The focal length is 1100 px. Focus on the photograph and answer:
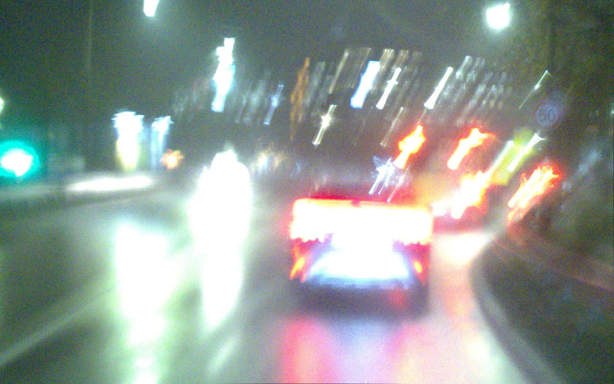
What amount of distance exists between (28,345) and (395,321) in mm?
4416

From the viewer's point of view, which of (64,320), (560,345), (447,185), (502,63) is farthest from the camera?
(447,185)

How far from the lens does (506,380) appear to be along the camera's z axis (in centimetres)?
878

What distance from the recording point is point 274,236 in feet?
40.9

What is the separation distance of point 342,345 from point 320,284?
7.54 ft

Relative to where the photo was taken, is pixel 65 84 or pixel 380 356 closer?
pixel 380 356

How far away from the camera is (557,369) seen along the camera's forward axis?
8767mm

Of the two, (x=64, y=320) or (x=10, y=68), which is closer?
(x=64, y=320)

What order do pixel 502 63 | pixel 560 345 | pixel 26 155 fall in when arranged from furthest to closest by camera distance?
pixel 26 155 > pixel 502 63 > pixel 560 345

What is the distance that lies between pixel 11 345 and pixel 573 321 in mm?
5622

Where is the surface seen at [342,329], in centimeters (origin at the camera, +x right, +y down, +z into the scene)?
(43, 158, 1237)

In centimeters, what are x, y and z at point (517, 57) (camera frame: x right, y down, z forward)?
(411, -251, 2114)

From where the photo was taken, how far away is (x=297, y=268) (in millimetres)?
12482

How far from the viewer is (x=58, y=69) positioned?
38937 mm

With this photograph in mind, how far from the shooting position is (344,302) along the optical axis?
12.4m

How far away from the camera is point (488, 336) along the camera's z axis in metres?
11.0

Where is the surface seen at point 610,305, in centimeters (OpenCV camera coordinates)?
(292, 111, 1048)

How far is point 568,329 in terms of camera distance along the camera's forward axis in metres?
10.8

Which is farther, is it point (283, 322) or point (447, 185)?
point (447, 185)

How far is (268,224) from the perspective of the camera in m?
12.7

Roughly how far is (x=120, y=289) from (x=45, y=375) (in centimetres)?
586

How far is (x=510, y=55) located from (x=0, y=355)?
19.1 metres

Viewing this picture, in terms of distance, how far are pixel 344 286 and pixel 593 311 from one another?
9.13 feet
